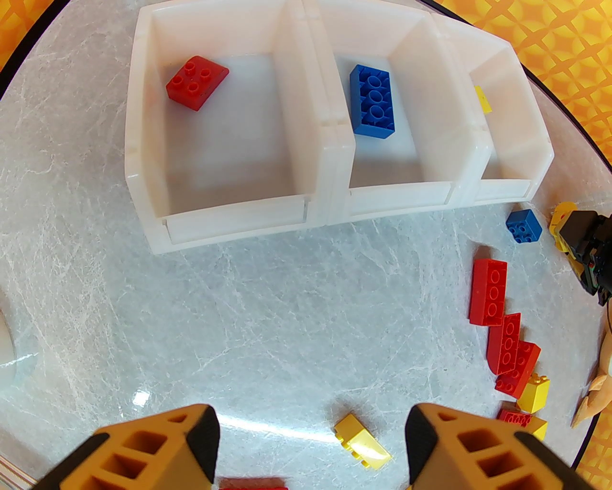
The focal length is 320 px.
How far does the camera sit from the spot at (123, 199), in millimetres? ~218 millimetres
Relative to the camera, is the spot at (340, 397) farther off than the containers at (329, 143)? yes
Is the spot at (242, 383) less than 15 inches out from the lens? yes
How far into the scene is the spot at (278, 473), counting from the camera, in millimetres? ~236 millimetres
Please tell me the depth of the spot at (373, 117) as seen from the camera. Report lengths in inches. ~9.5 inches
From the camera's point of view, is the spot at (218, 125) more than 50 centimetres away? no
